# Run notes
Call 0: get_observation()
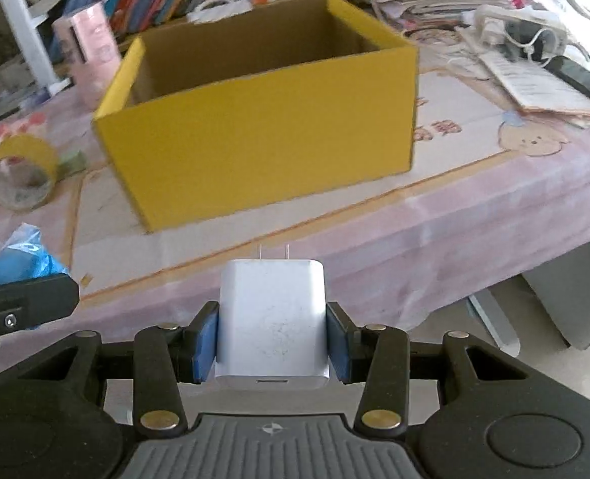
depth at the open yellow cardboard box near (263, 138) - 269 millimetres.
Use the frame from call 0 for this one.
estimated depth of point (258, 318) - 123 millimetres.
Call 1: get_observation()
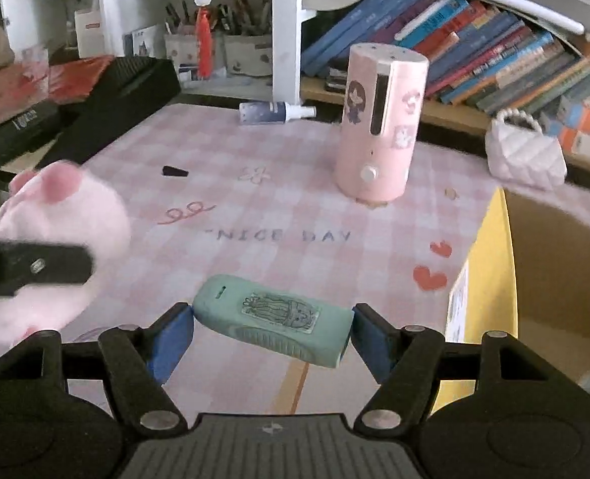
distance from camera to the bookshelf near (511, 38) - 470 millimetres.
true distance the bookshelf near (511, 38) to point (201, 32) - 504 millimetres.
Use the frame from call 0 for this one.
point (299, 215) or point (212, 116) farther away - Point (299, 215).
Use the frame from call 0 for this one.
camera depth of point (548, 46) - 427 millimetres.
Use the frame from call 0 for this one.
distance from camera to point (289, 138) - 274 millimetres.
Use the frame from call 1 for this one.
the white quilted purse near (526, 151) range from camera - 449 millimetres.
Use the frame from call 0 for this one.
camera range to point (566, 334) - 875 millimetres.
